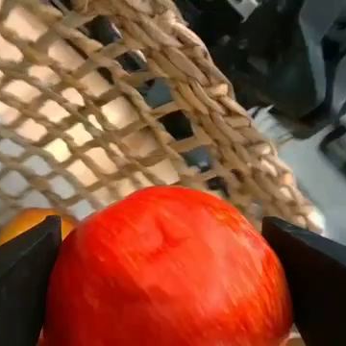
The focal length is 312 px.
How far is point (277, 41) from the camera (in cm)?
16.3
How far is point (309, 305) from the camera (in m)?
0.083
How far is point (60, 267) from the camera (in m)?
0.087
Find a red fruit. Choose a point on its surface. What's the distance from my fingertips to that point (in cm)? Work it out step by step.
Where the fingertips would meet: pixel (167, 229), depth ~ 10.9 cm
Red fruit: pixel (168, 269), depth ~ 7.6 cm
Ahead = object depth - fingertip depth = 7.6 - 10.9 = -3.3 cm
Right of the fingertips ~ -0.3 cm
Down from the fingertips ~ 0.4 cm
Total distance = sqrt(ahead**2 + right**2 + down**2) = sqrt((-3.3)**2 + (-0.3)**2 + 0.4**2) = 3.3 cm
